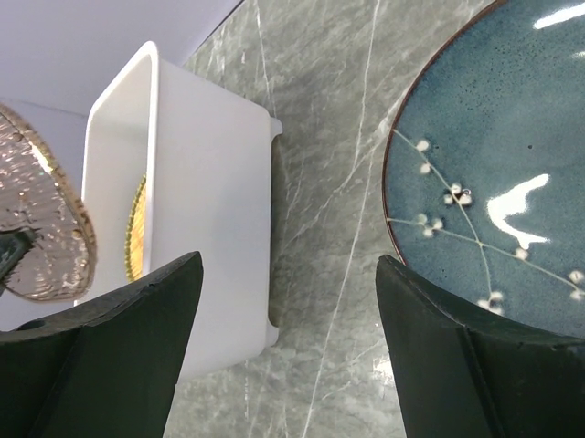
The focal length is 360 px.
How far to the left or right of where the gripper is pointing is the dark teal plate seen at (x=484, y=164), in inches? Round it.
5in right.

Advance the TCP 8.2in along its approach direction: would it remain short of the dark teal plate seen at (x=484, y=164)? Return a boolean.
False

